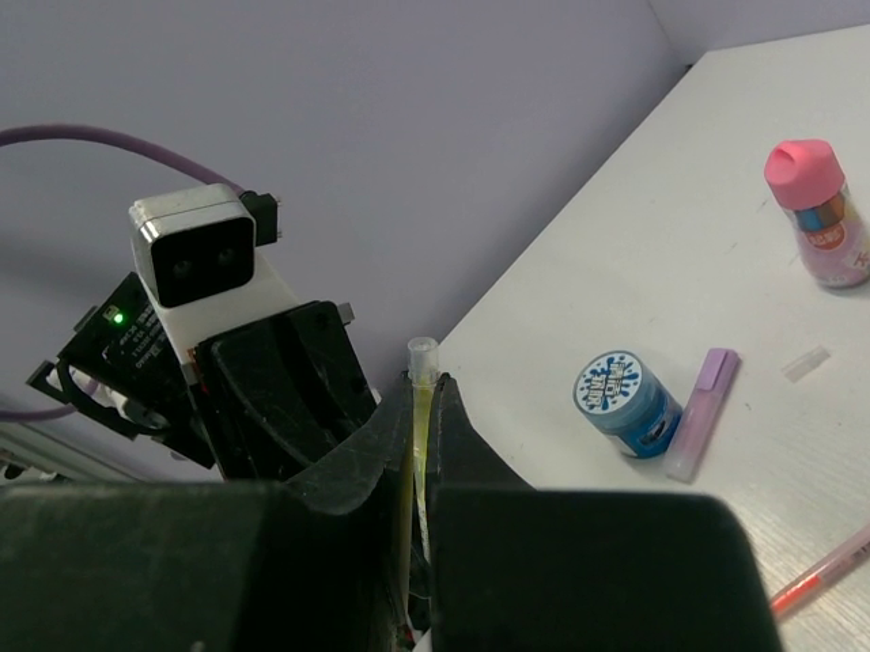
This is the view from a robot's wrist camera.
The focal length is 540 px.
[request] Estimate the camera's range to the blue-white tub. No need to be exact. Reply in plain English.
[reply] I'd estimate 40 centimeters.
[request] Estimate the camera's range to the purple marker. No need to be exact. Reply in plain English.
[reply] I'd estimate 42 centimeters.
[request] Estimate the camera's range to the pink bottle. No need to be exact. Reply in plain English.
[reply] I'd estimate 37 centimeters.
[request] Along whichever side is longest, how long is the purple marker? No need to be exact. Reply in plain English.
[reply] Probably 12 centimeters.
